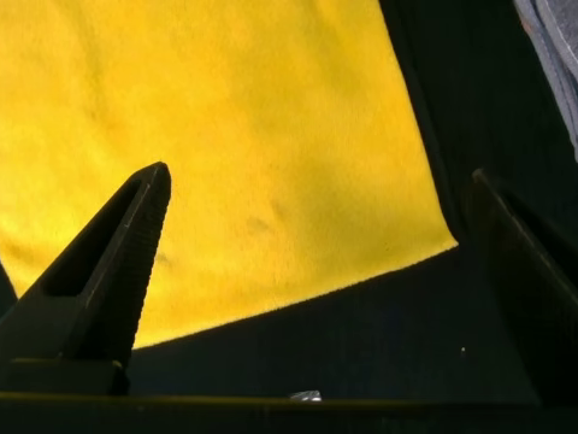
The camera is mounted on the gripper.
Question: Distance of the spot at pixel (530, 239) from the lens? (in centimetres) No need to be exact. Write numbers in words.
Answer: nine centimetres

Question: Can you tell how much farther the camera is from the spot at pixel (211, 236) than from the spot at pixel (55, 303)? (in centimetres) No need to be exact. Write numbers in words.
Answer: eighteen centimetres

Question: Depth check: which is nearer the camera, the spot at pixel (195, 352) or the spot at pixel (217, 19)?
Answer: the spot at pixel (217, 19)

